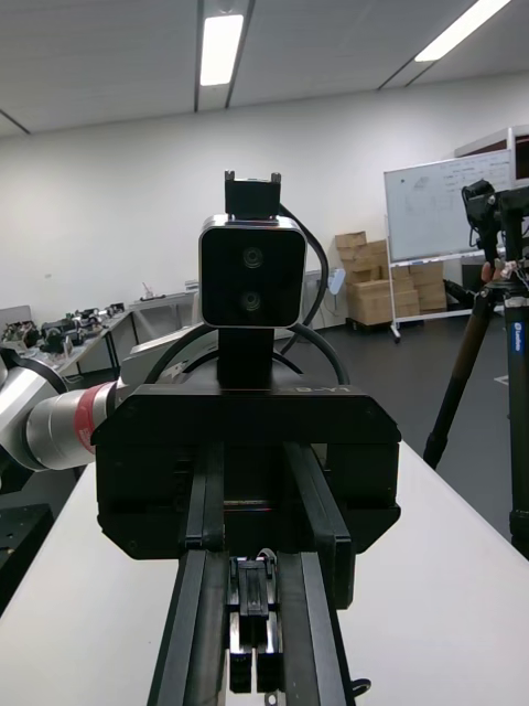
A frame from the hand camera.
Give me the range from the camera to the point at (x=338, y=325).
5397 mm
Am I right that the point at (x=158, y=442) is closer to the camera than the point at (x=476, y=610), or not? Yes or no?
yes
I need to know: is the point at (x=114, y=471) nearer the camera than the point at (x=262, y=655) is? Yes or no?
no
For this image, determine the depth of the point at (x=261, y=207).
173 mm
